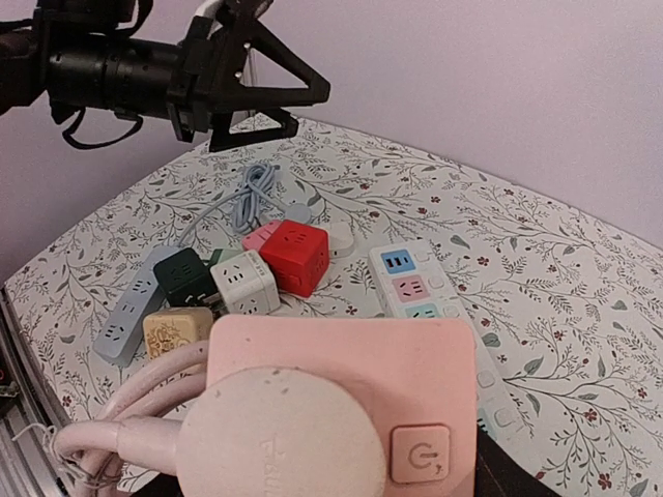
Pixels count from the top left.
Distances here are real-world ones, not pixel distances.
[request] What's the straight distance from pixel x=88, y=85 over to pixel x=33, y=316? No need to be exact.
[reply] 393 millimetres.
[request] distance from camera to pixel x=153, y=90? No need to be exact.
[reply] 200 millimetres.
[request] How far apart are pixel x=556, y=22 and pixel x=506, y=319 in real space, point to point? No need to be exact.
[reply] 439 millimetres.
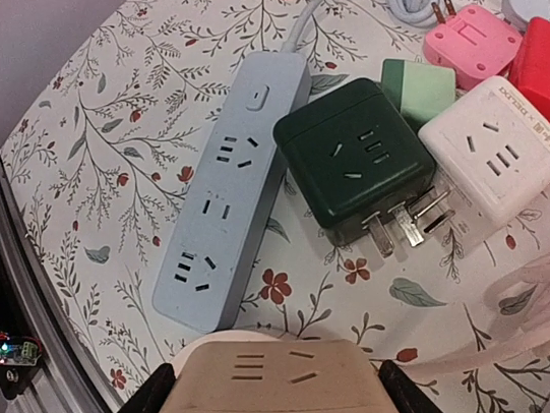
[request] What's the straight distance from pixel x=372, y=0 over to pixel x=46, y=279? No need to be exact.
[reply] 351 millimetres.
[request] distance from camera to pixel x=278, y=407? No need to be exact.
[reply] 66 millimetres.
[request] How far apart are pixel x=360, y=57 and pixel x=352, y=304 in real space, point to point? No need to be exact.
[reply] 164 millimetres.
